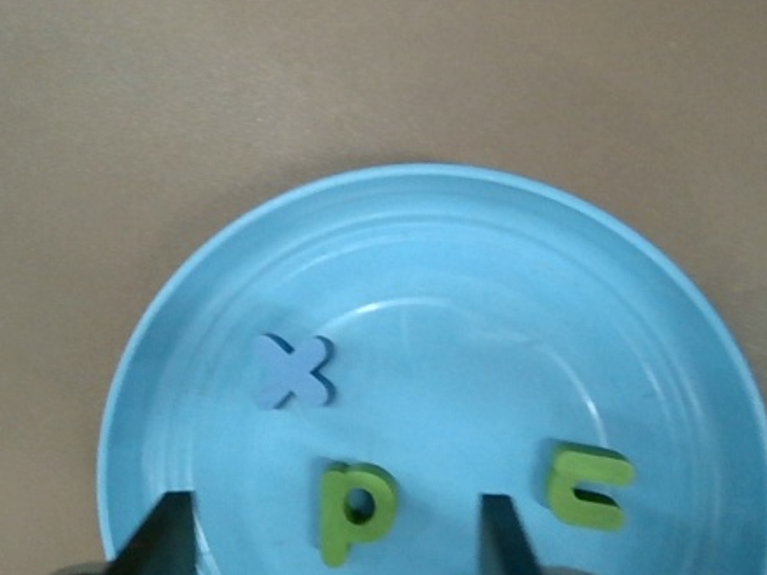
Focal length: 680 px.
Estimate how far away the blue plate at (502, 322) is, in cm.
19.9
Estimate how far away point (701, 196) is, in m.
0.205
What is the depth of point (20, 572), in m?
0.241
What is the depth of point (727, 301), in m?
0.207
